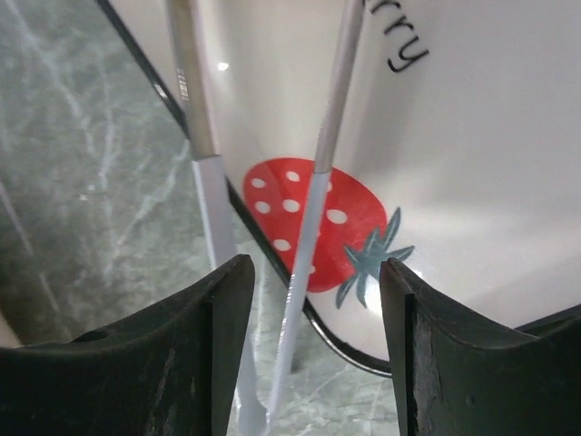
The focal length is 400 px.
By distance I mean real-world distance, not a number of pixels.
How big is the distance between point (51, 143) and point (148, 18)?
11.2cm

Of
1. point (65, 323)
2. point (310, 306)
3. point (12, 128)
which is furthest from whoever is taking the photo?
point (65, 323)

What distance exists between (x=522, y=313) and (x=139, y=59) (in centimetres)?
21.0

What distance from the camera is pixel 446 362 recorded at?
63mm

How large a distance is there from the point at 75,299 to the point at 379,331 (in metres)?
0.22

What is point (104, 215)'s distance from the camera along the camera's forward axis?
25.5 centimetres

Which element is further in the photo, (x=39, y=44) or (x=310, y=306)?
(x=39, y=44)

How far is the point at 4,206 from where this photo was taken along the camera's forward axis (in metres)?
0.29

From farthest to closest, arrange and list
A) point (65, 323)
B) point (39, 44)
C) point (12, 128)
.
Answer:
point (65, 323) → point (12, 128) → point (39, 44)

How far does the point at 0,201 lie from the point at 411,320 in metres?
0.30

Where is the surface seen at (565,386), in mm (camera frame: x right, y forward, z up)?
(27, 36, -16)

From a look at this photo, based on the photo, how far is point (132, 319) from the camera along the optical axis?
0.09 metres

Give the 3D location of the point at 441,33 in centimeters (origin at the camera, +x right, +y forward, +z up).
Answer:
(5.9, 14.8, 7.2)

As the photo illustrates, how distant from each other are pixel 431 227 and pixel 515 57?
0.07m

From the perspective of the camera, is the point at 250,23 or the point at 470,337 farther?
the point at 250,23

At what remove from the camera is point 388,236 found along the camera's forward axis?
0.595ft

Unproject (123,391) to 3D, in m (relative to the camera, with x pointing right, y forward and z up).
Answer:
(-0.025, 0.062, -0.026)

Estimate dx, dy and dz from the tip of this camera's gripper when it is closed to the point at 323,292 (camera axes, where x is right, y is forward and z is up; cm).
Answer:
(0.7, 4.7, -1.9)

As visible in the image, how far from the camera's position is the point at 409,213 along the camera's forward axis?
17.4 cm

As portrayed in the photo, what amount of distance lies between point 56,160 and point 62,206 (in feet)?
0.10

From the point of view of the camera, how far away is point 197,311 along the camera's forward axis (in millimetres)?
96

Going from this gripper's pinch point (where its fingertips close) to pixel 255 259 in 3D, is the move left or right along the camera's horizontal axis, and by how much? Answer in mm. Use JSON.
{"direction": "left", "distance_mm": 29}

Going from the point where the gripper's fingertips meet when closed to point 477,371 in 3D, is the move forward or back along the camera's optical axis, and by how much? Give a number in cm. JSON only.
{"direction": "back", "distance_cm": 9.9}

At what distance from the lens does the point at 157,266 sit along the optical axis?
0.25 meters

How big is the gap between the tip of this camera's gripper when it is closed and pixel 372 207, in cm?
4.8

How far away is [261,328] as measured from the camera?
9.17 inches
